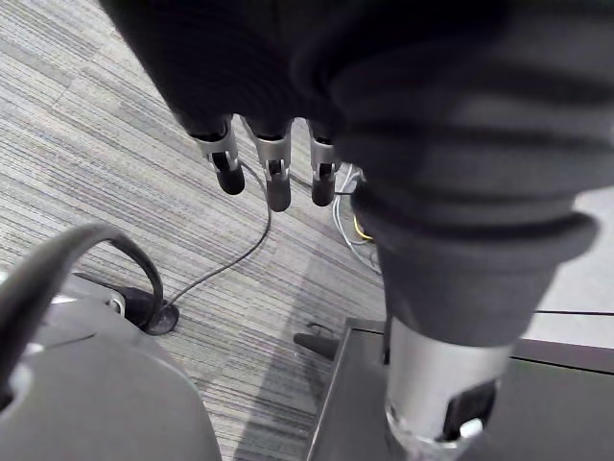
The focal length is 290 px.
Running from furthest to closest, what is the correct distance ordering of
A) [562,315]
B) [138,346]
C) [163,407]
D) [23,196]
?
[562,315]
[23,196]
[138,346]
[163,407]

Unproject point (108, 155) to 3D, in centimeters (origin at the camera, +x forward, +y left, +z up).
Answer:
(54.6, 39.2, 16.2)

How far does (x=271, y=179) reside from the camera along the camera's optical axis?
158 millimetres

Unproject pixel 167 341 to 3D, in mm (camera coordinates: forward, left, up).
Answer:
(546, 281, -192)

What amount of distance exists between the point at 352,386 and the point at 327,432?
0.221ft

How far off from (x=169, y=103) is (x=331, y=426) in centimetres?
40.8

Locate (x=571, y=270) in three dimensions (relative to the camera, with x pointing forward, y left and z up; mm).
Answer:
(626, -560, -66)

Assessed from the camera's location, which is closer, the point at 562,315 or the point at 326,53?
the point at 326,53

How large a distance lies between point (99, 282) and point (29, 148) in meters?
0.26

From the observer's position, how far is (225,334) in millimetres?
593

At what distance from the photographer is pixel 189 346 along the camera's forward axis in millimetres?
561

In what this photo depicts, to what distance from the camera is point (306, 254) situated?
694 millimetres

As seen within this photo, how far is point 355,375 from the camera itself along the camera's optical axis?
1.223 ft

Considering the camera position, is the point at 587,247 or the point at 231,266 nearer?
the point at 587,247

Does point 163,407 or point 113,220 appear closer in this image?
point 163,407

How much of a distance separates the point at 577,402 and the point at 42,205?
28.58 inches

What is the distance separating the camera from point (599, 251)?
1.956 feet

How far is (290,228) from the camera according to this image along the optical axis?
0.68 meters

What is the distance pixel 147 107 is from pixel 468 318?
704 millimetres

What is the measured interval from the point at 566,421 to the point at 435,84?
24.2cm

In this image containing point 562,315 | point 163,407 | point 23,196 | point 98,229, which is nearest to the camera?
point 98,229

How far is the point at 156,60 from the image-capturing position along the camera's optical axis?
56mm

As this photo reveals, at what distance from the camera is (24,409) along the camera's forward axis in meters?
0.11
